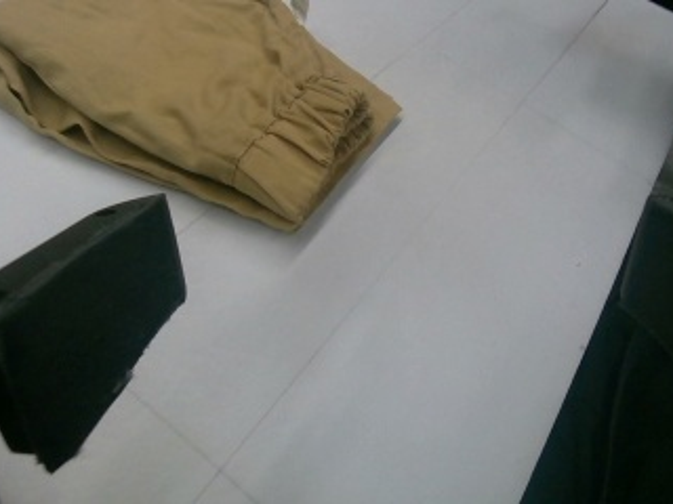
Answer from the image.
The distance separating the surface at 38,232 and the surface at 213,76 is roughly 12.2 centimetres.
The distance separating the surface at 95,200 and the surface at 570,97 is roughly 33.0 centimetres.
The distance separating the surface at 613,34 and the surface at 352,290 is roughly 35.9 centimetres.
